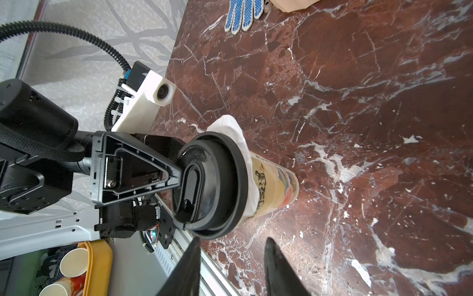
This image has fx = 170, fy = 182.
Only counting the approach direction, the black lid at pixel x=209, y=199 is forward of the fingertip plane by 3.7 cm.
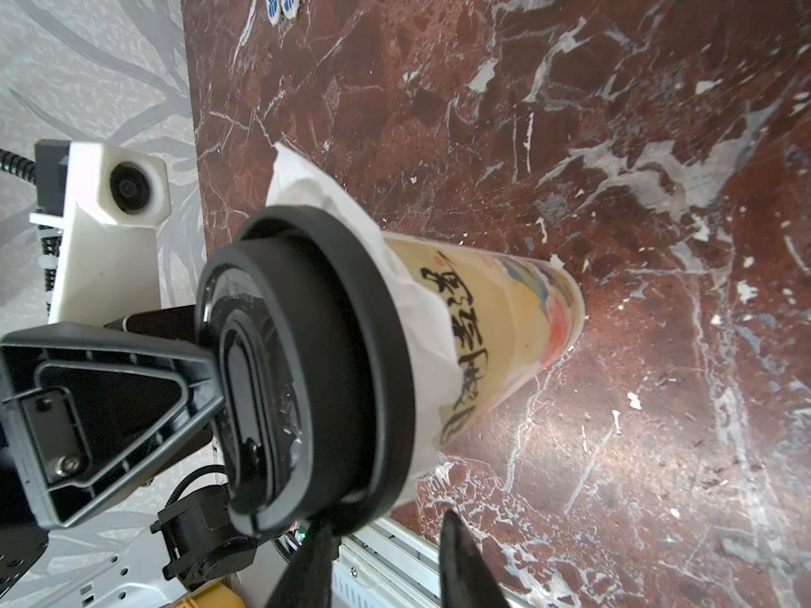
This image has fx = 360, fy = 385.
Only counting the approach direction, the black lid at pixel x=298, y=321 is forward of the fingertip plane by 0.6 cm.
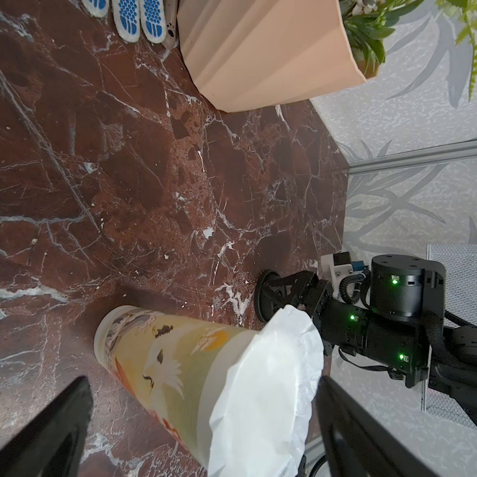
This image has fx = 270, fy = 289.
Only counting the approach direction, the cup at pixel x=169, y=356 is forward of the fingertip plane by 6.2 cm.
